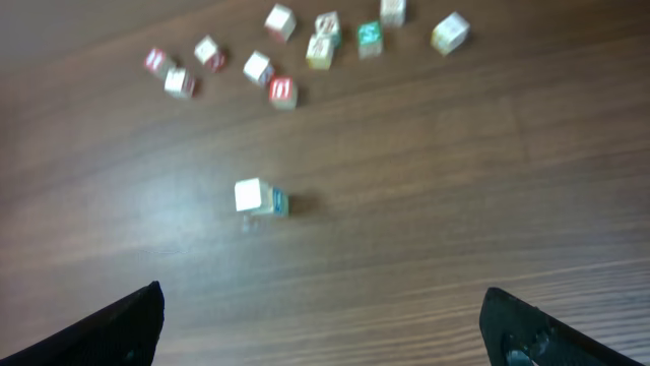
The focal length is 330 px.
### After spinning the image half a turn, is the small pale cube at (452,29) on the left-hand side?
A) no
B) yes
B

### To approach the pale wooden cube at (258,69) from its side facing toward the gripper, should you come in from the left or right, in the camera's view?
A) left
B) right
B

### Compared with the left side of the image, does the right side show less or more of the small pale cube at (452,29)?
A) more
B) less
A

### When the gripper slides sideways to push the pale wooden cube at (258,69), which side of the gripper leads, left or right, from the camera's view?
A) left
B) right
A

